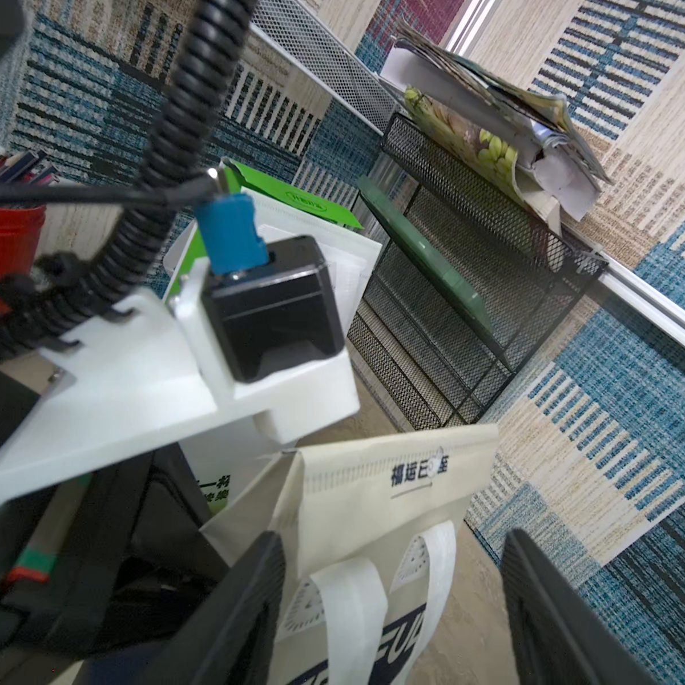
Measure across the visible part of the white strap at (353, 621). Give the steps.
Actual size ≈ 2.1 cm
Edges: (326, 627), (385, 616)
Size in the image = sqrt((385 - 326)^2 + (627 - 616)^2) = 60 px
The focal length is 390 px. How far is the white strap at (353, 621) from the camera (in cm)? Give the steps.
Depth = focal length * actual size / size in the image = 390 * 2.1 / 60 = 13.7 cm
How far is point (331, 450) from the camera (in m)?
0.115
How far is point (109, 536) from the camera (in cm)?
9.9
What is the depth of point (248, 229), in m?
0.096
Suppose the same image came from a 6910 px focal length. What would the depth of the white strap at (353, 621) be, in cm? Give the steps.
Depth = focal length * actual size / size in the image = 6910 * 2.1 / 60 = 241.8 cm
